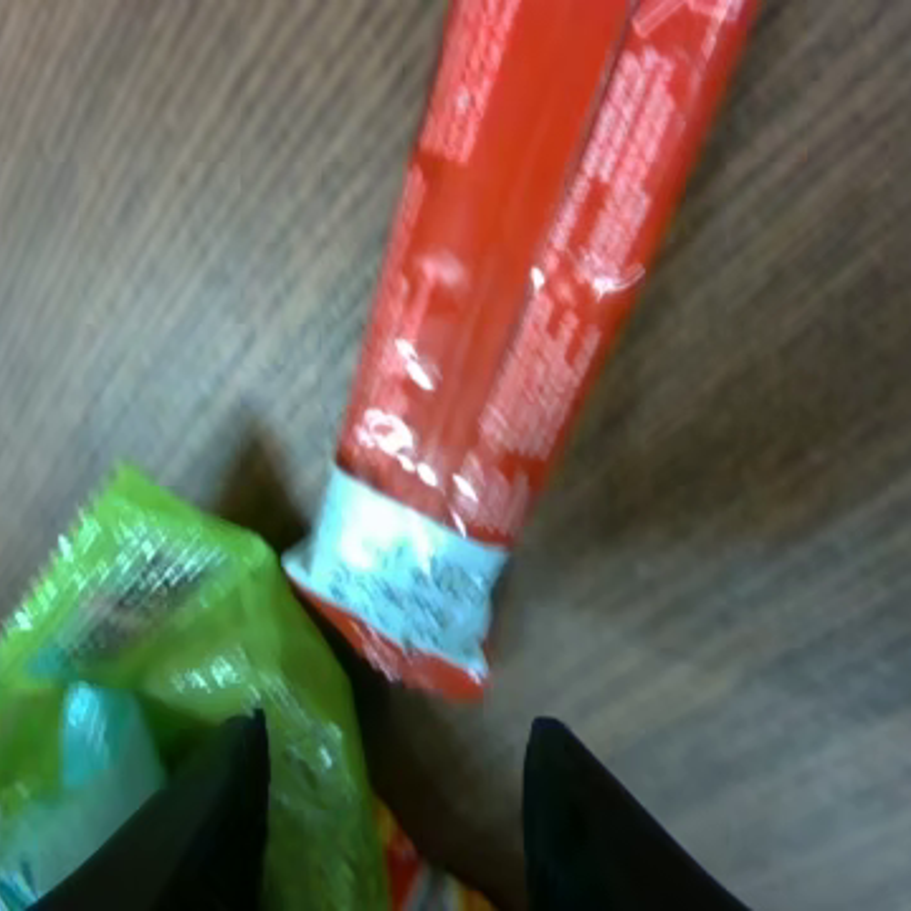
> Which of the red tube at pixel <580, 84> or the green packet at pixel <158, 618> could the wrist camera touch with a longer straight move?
The green packet.
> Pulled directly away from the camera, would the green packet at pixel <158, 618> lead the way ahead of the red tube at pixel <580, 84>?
Yes.
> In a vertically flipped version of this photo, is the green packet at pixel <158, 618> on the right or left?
Left.
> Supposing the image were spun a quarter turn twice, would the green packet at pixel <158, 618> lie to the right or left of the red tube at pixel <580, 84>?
Right.
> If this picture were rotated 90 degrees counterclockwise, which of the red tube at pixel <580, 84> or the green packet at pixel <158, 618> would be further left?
The red tube.
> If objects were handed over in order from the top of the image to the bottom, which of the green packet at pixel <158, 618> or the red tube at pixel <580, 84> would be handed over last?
The green packet.
